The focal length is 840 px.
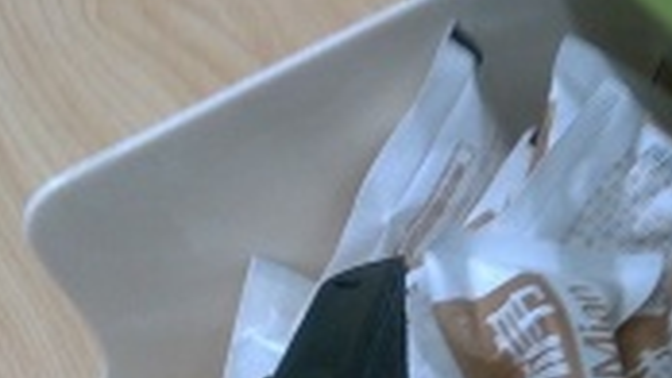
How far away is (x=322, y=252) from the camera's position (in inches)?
6.53

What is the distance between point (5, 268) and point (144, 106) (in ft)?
0.23

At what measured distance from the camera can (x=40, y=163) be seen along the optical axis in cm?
28.7

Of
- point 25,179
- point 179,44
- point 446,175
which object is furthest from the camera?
point 179,44

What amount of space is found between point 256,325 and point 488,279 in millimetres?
46

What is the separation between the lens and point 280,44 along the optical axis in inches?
12.10

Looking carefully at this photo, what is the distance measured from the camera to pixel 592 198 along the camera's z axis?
142 mm

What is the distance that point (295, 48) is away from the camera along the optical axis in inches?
12.03

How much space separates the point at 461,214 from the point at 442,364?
33mm

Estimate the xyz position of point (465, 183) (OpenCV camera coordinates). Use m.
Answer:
(0.023, -0.001, 0.149)

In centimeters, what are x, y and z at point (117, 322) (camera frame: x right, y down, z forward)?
(-3.8, 2.4, 15.3)

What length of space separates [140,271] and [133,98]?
162 millimetres

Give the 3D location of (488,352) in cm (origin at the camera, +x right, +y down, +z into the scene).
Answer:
(2.3, 2.5, 12.3)

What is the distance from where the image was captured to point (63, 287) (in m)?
0.14

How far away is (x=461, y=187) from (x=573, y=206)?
20 mm

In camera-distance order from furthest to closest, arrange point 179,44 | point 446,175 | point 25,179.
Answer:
1. point 179,44
2. point 25,179
3. point 446,175

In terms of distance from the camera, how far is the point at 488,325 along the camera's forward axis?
12.4 cm

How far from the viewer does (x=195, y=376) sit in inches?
6.67

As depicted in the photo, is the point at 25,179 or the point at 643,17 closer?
the point at 643,17

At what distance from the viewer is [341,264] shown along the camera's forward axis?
14.8 centimetres

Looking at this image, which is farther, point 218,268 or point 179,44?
point 179,44

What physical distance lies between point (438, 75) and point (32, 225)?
6.8 centimetres

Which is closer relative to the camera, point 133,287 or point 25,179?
point 133,287
